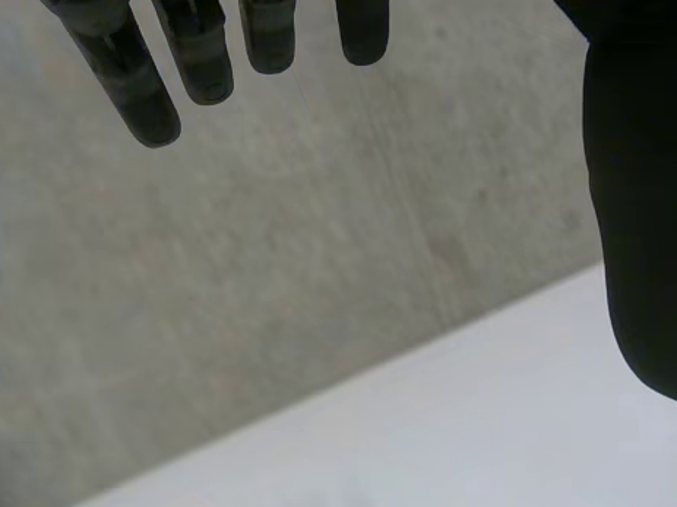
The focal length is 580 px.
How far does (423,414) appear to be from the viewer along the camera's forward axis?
1.827 feet

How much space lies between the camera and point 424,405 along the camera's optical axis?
0.576 meters

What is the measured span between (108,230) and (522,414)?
47.1 centimetres

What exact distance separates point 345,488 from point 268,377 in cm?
23.5

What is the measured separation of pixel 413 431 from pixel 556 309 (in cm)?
26.2

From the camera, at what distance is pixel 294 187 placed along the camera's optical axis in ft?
2.232

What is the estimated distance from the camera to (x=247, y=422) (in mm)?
699

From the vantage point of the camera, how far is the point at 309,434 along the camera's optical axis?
0.614m

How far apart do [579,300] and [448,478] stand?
332 mm

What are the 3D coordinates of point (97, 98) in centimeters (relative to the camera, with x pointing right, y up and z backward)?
(-25.1, 16.1, -62.8)

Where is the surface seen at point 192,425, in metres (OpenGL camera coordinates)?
(-0.173, -0.206, -0.689)

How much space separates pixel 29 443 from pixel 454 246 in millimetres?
545

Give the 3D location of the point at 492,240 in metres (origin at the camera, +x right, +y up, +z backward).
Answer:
(0.200, 0.017, -0.736)

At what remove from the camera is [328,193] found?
0.688m

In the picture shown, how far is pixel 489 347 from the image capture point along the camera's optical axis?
647mm

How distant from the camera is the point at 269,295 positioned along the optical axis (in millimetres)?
689

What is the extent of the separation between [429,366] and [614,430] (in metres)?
0.268

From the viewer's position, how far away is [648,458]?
374 millimetres
